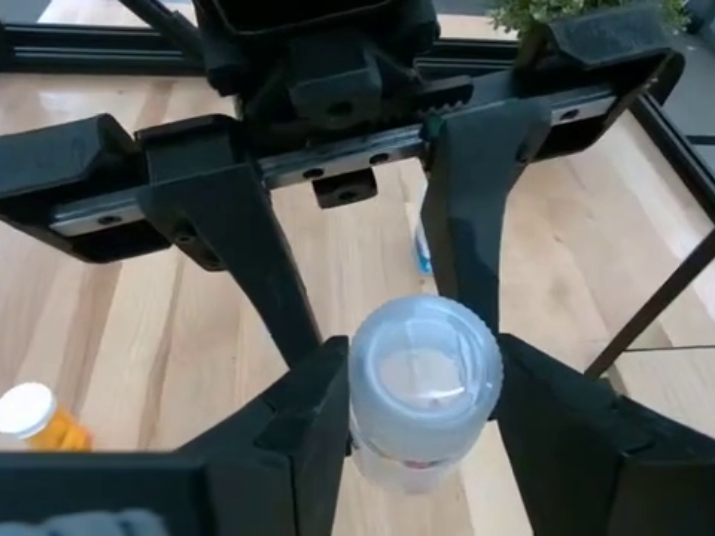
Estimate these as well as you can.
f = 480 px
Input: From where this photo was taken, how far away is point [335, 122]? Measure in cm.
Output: 12.6
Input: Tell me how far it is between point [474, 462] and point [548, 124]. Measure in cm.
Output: 23.9
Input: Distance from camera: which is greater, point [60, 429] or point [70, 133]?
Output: point [60, 429]
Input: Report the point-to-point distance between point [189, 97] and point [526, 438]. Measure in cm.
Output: 53.6
